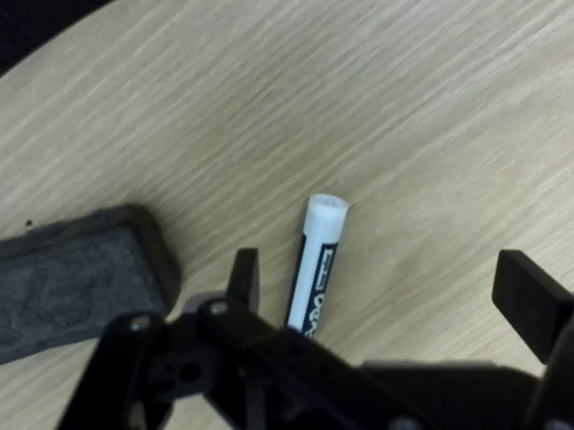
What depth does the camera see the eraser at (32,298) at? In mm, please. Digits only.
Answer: 187
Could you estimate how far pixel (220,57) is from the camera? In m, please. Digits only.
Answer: 0.185
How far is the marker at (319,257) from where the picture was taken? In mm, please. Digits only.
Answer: 201
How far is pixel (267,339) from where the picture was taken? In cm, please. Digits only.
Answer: 9.5
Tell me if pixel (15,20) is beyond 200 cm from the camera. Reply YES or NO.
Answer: NO
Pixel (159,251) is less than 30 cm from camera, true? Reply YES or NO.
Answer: YES
